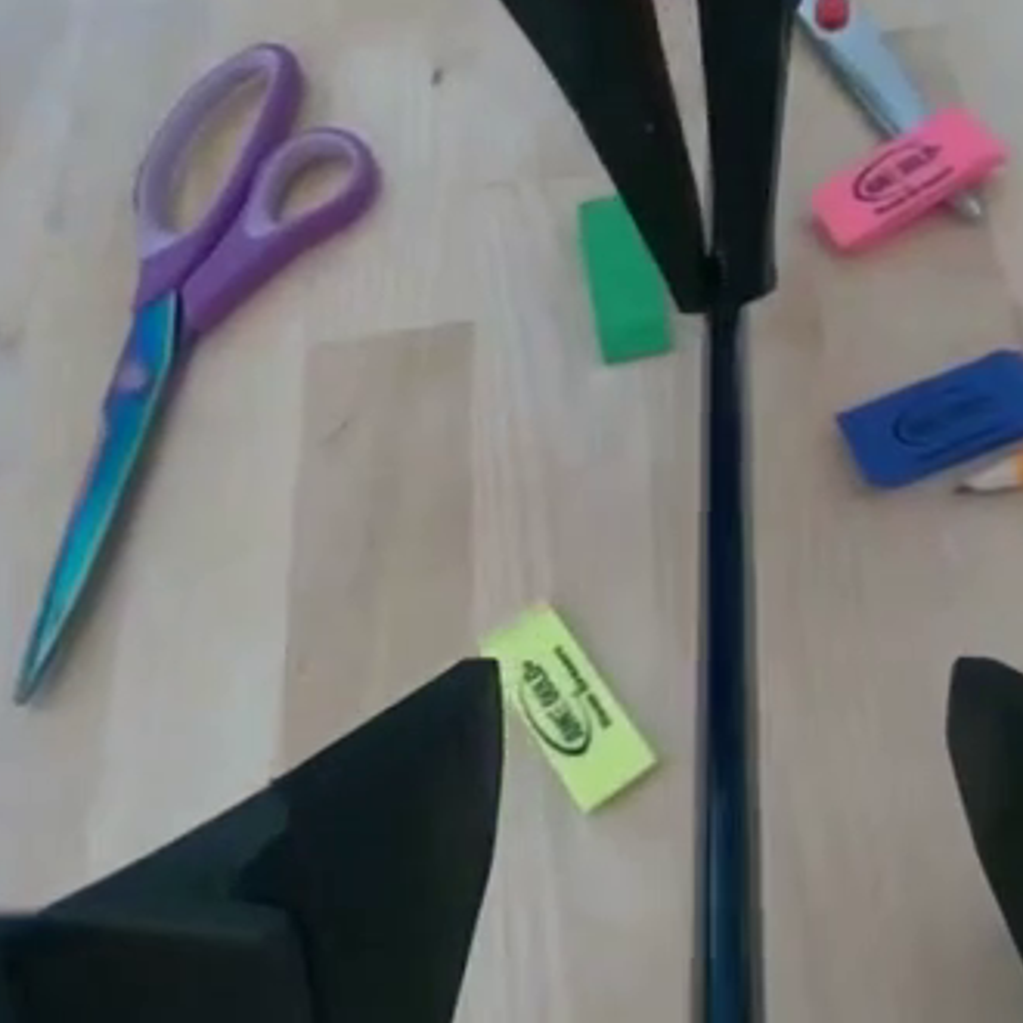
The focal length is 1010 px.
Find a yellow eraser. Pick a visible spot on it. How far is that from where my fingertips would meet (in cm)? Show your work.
Where the fingertips would meet: at (733, 710), depth ≈ 11.0 cm
Yellow eraser: at (565, 705), depth ≈ 22.4 cm
Forward = object depth − fingertip depth = 22.4 − 11.0 = 11.4 cm
Right of the fingertips ≈ -2.7 cm
Down from the fingertips ≈ 1.9 cm
Straight-line distance = √(forward² + right² + down²) = √(11.4² + (-2.7)² + 1.9²) = 11.9 cm
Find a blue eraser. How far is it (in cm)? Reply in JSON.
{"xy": [950, 416], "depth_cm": 23.5}
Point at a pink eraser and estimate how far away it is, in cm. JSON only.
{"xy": [903, 181], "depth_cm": 25.8}
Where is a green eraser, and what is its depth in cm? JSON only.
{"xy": [624, 277], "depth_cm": 26.7}
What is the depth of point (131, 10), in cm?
34.7
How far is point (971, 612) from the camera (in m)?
0.22
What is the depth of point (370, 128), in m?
0.31
